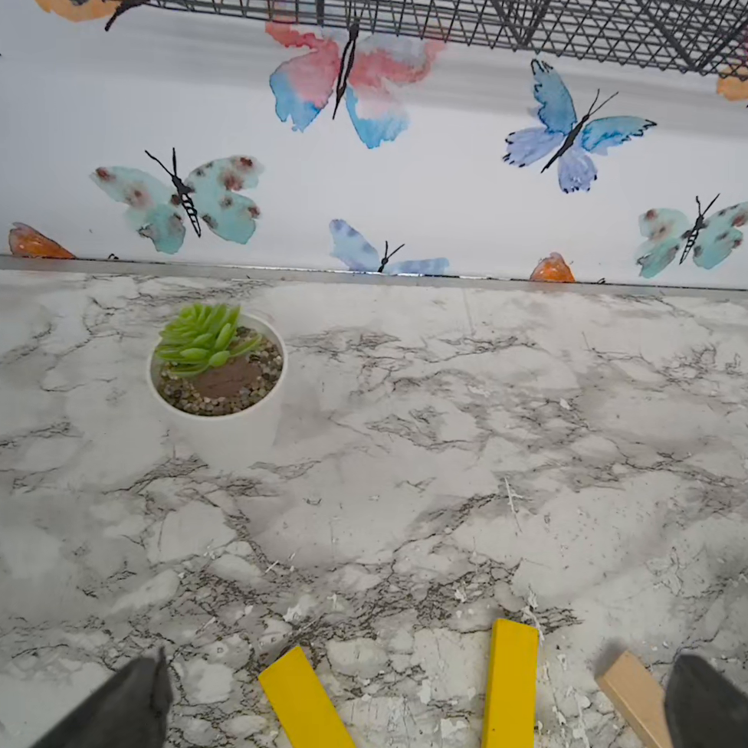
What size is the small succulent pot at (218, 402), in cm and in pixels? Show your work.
True size ≈ 10.2 cm
Opposite edges: (197, 455), (234, 307)
Size in pixels = √((234 − 197)² + (455 − 307)²) = 153 px
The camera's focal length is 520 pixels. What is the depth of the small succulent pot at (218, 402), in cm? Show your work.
Distance from the camera = focal length × true size / size in pixels = 520 × 10.2 / 153 = 34.7 cm
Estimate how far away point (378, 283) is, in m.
0.543
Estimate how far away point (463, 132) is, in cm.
47.7
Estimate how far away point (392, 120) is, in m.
0.461
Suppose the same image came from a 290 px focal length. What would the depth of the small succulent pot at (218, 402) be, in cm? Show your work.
Distance from the camera = focal length × true size / size in pixels = 290 × 10.2 / 153 = 19.3 cm
